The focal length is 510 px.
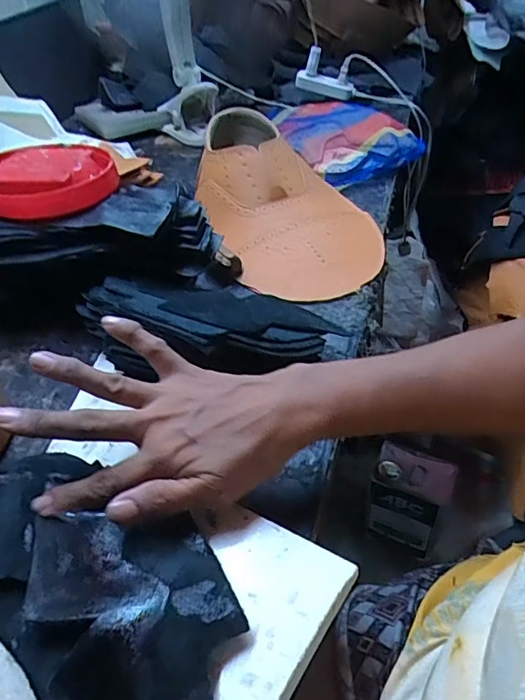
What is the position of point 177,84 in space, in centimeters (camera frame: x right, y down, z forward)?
(-12.9, -41.2, 83.8)

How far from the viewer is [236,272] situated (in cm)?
54.0

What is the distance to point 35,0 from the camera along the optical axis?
91.8 centimetres

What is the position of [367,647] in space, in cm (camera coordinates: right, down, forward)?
(6.6, 18.7, 30.6)

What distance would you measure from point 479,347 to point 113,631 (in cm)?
27.1

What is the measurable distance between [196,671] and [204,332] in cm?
21.1

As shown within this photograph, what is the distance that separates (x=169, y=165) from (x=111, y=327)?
0.51 metres

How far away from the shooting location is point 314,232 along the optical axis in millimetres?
557

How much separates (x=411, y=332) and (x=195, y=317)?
90.2 centimetres

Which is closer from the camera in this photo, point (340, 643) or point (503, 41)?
point (340, 643)

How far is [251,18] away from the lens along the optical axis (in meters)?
0.92

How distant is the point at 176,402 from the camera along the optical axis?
1.041ft

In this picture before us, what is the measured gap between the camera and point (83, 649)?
24.1 cm

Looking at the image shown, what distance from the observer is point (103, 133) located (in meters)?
0.85

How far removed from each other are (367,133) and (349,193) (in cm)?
11.5

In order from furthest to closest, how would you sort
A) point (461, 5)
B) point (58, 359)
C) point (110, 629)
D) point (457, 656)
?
point (461, 5) > point (58, 359) > point (110, 629) > point (457, 656)

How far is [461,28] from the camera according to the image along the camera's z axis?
110.9 centimetres

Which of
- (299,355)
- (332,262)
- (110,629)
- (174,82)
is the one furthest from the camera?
(174,82)

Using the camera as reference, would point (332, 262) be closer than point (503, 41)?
Yes

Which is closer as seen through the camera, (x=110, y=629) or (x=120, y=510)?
(x=110, y=629)

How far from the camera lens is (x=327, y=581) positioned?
0.27m

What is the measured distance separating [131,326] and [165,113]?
2.128 feet

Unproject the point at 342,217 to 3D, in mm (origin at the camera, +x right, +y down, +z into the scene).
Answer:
(92, -149, 584)
